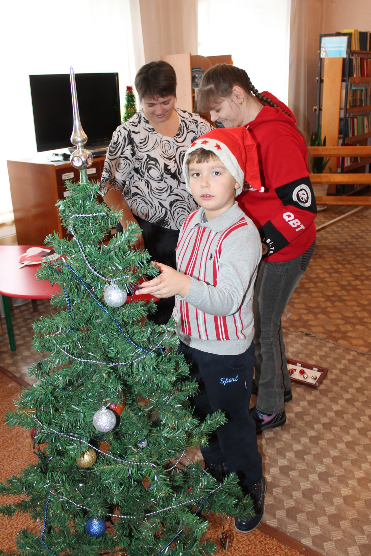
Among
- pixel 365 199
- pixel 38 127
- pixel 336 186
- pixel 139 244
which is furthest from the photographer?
pixel 336 186

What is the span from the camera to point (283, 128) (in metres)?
1.43

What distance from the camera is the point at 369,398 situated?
2044 millimetres

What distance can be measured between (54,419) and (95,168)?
2.20 metres

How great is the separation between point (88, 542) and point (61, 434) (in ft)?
0.99

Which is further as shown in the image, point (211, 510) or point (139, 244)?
point (139, 244)

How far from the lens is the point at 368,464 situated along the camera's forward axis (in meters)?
1.67

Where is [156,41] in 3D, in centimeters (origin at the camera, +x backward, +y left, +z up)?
(-374, 24, 195)

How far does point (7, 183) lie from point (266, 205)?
224 centimetres

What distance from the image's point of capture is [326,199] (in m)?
4.12

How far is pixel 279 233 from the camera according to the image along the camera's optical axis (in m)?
1.39

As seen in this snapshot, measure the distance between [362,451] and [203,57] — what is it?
310cm

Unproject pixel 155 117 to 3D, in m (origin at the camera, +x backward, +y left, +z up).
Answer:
(-1.86, 0.12, 0.66)

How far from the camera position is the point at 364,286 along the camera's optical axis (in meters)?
3.22

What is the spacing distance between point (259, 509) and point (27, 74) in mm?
2904

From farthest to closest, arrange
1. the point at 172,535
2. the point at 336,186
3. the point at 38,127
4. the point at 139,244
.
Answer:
the point at 336,186 > the point at 38,127 > the point at 139,244 > the point at 172,535

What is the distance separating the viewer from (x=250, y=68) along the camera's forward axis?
502 cm

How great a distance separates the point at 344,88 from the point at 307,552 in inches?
205

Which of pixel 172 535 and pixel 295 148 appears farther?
pixel 295 148

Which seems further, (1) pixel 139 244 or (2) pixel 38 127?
(2) pixel 38 127

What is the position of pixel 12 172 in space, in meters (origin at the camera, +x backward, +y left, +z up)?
(-2.98, 1.14, 0.69)

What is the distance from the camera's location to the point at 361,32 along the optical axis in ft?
16.9

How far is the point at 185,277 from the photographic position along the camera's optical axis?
0.93 metres
